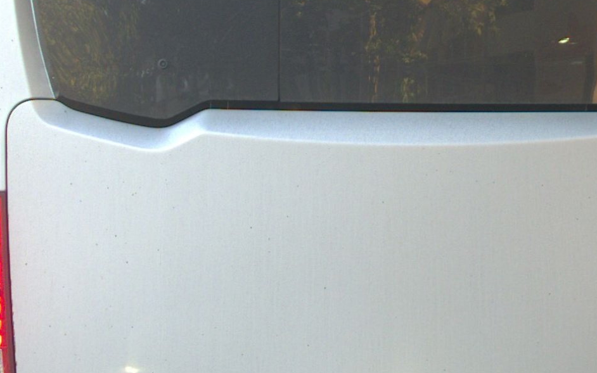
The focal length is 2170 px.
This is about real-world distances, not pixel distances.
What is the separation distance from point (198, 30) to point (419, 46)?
60 cm

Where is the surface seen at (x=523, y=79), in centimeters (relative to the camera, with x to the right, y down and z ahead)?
(60, -28, 585)

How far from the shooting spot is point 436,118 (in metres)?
5.85

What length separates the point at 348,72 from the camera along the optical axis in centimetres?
584

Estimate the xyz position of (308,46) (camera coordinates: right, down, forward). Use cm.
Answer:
(3, -38, 587)

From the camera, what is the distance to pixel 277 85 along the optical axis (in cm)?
587

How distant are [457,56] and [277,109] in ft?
1.66

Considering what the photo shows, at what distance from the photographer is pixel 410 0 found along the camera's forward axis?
19.2 ft

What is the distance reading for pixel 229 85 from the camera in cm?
585

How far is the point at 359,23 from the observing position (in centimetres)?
591

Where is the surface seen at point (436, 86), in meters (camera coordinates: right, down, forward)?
(0.37, -0.27, 5.87)

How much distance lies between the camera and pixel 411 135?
19.3 ft

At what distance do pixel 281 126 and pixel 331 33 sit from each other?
29 cm

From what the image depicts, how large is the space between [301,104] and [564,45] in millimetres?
722

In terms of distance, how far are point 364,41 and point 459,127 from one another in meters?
0.35

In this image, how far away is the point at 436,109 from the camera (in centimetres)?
590

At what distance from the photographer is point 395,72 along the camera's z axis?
5.85 m
